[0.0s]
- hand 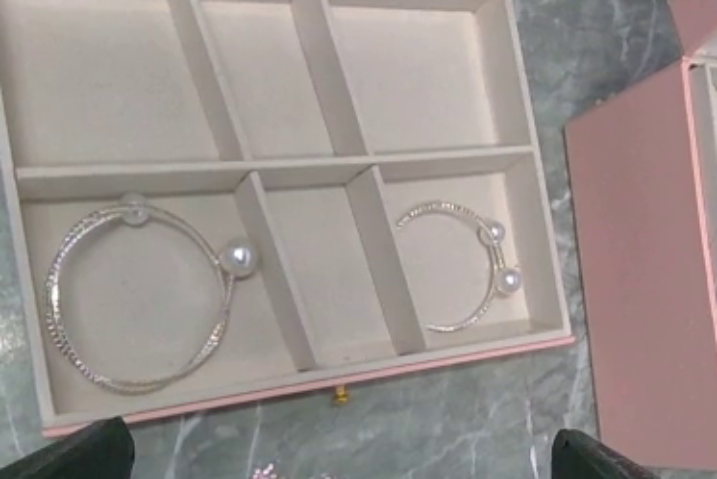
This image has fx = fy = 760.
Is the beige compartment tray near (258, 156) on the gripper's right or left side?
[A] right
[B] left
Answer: [B]
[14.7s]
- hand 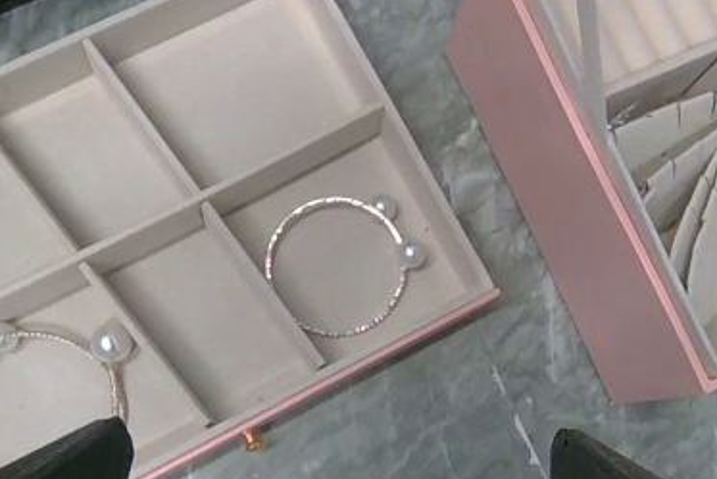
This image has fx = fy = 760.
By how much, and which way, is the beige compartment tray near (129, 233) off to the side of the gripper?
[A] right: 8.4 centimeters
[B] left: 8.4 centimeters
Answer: [B]
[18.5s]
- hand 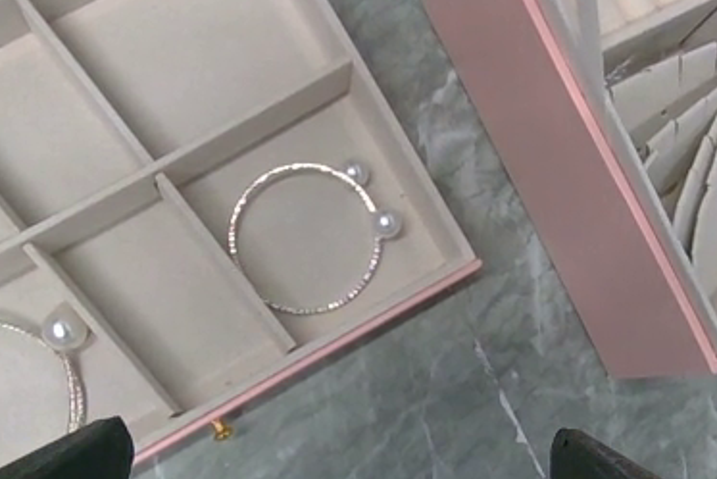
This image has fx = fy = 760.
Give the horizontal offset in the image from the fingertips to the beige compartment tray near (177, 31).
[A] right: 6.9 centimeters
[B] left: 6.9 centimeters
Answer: [B]
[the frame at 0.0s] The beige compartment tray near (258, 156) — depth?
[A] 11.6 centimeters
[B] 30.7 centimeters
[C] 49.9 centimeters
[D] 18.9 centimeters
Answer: [B]
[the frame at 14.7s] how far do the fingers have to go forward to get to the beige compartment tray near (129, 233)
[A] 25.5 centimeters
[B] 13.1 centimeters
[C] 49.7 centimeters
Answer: [B]
